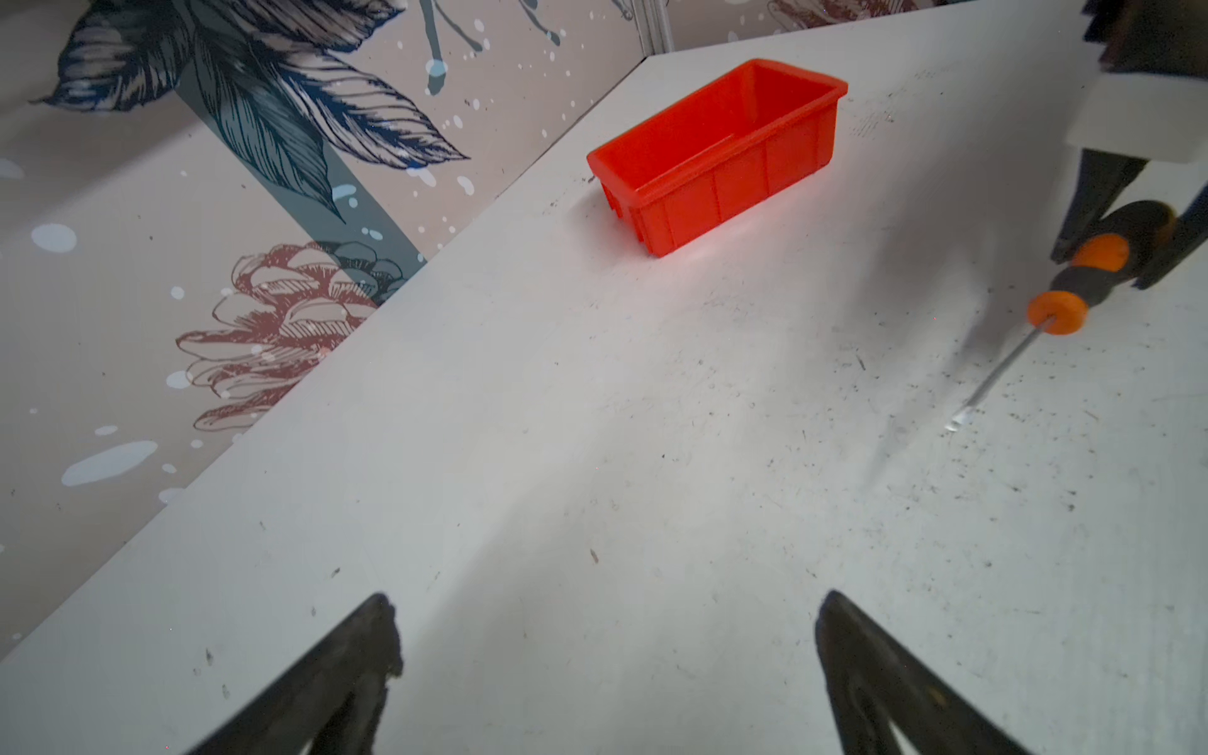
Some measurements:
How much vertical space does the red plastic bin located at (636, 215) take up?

2.4 inches

